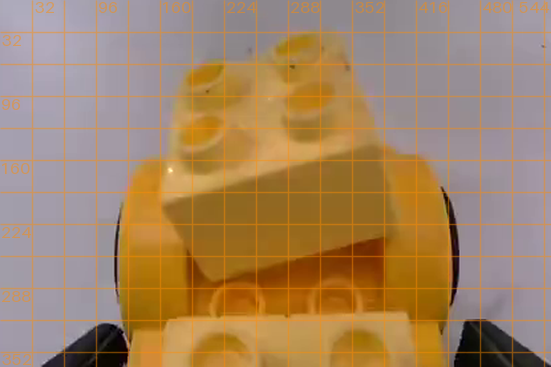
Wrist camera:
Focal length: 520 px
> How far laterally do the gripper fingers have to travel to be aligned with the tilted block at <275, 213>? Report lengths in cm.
0.3 cm left
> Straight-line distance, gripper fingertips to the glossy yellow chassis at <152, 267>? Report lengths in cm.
3.2 cm
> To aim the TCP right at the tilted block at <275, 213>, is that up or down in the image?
up
